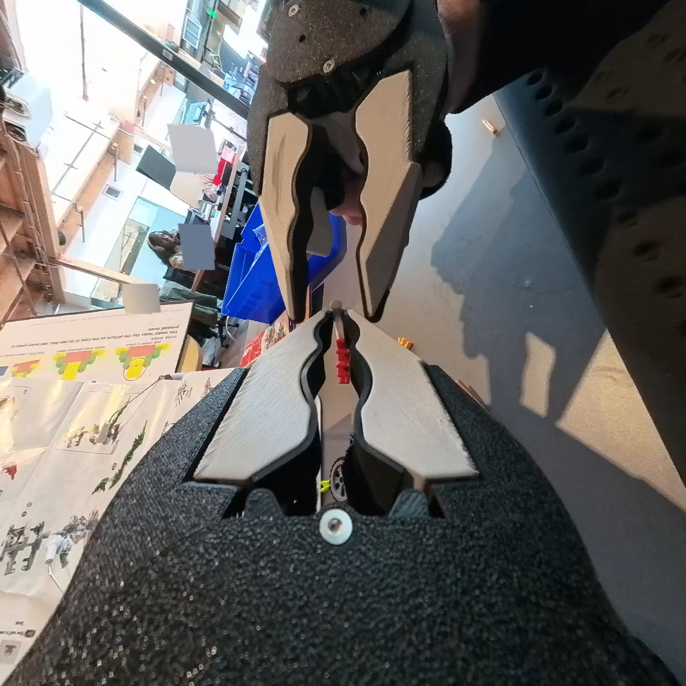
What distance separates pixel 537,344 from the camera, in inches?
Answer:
The depth is 7.4 inches.
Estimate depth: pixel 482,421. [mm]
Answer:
I'd say 76 millimeters.
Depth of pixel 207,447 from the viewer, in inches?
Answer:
It's roughly 2.7 inches from the lens.
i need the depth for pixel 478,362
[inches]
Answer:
Roughly 8.6 inches from the viewpoint.
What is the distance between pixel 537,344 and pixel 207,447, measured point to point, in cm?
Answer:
Around 20.1 centimeters, point to point.
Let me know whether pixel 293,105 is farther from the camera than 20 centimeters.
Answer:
No.
